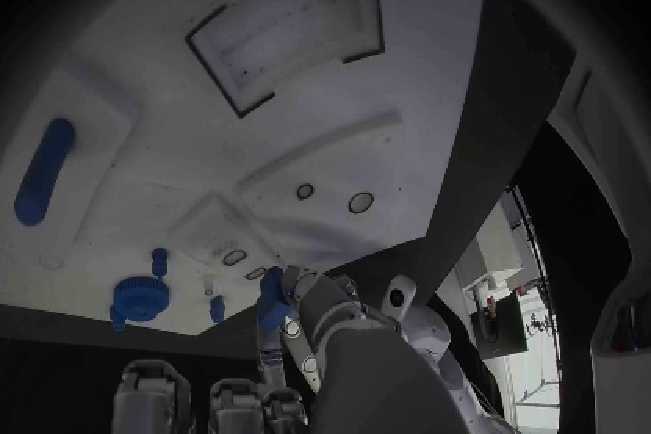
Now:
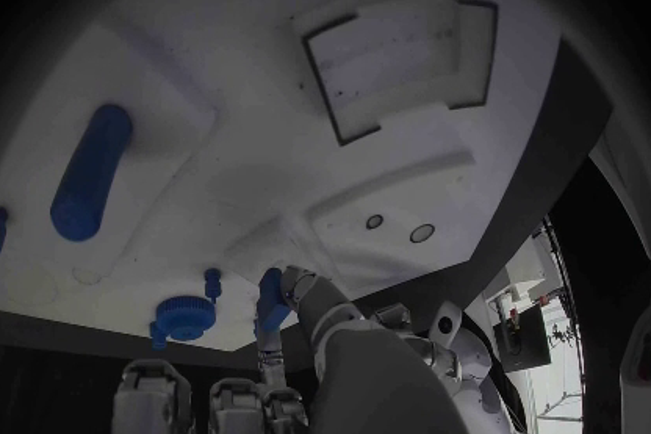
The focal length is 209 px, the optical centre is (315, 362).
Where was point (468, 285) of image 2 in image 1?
[430, 264]
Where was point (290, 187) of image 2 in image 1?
[216, 164]
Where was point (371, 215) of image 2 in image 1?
[300, 185]
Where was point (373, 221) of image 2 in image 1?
[303, 191]
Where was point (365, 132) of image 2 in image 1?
[260, 101]
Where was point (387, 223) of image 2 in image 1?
[319, 192]
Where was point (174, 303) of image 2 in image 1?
[128, 284]
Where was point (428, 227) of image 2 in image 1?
[366, 196]
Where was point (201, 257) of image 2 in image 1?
[146, 238]
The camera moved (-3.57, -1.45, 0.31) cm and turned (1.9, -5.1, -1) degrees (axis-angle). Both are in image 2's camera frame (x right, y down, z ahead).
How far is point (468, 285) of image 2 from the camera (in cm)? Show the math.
Match in image 1: (430, 264)
Lens distortion: too large to triangulate
Depth by eye ≈ 30.8 cm
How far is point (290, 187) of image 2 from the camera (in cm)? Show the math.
Match in image 1: (216, 164)
Lens distortion: too large to triangulate
Depth by eye ≈ 10.4 cm
